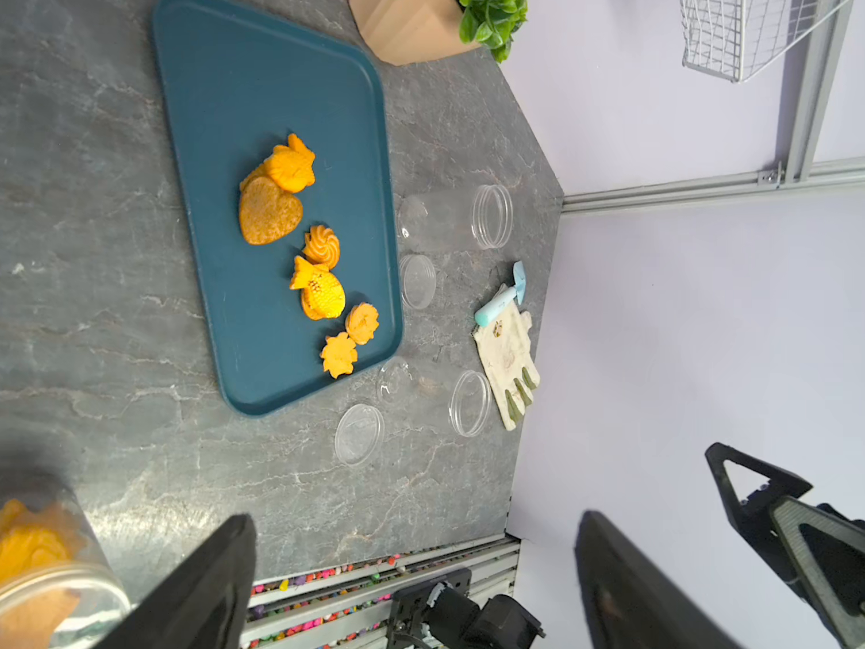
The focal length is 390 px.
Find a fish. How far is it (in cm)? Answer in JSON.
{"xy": [323, 291], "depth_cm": 35.2}
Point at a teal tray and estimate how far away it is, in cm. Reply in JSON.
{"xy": [258, 79], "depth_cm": 31.8}
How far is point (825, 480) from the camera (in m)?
0.582
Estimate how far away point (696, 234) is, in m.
0.761
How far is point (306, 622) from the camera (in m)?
0.396
